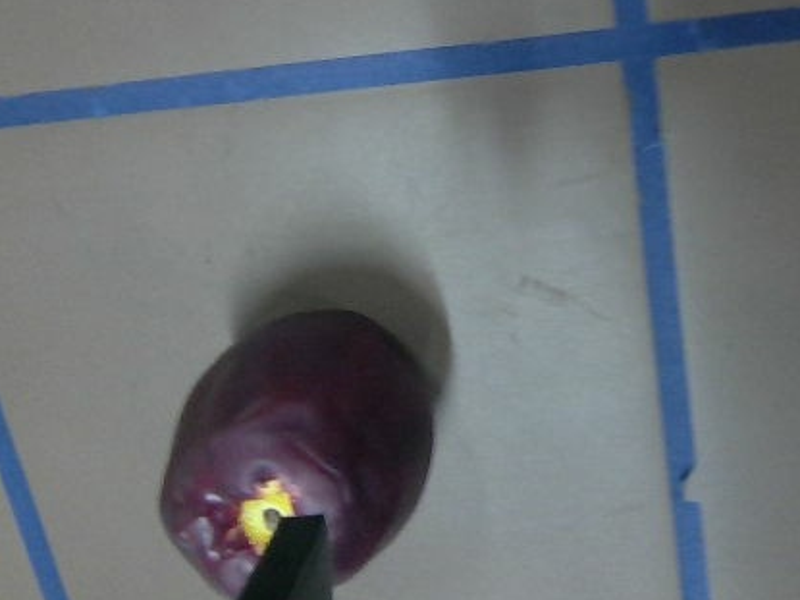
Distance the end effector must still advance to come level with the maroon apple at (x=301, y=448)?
Approximately 7.5 cm.
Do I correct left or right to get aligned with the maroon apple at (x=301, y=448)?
left
